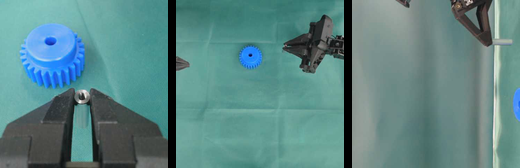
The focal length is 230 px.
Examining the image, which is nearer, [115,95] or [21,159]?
[21,159]

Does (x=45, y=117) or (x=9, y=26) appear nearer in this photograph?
(x=45, y=117)

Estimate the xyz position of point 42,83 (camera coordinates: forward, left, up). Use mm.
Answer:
(287, 53, 0)

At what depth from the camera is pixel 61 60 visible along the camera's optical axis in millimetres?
259

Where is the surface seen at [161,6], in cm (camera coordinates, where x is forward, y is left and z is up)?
(36.6, -12.4, 12.5)

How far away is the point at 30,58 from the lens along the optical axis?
270mm

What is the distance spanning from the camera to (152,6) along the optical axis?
0.366 metres

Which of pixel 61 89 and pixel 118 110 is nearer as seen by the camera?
pixel 118 110

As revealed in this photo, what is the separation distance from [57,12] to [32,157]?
315 millimetres

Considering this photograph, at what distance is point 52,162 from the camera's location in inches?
3.10

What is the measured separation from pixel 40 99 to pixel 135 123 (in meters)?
0.198

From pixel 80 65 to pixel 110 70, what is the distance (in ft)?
0.137

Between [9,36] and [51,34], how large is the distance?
0.299 feet

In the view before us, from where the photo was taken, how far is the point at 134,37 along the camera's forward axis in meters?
0.331

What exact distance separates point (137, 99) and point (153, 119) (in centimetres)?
3.0

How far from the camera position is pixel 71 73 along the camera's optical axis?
277mm

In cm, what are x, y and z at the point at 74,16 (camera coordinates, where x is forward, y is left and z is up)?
(35.4, 1.5, 10.5)

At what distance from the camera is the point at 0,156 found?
77mm

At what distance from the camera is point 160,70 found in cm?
29.9

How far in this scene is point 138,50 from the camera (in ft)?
1.041

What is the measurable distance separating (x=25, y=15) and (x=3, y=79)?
0.121 meters

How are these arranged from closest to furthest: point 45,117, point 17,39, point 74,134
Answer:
point 45,117 → point 74,134 → point 17,39

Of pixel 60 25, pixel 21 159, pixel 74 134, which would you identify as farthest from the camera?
pixel 60 25
